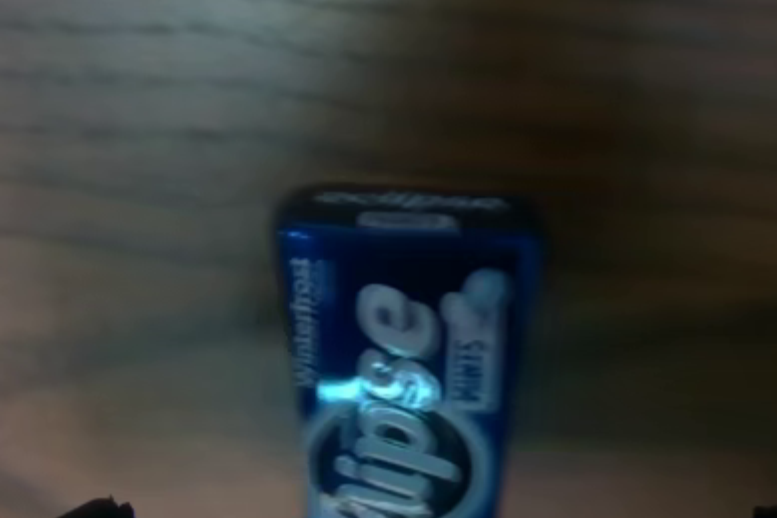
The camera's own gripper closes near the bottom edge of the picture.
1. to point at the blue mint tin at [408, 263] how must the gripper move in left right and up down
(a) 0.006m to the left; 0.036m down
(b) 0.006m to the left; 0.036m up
b
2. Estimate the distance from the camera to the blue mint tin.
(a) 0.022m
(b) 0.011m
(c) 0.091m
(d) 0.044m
c
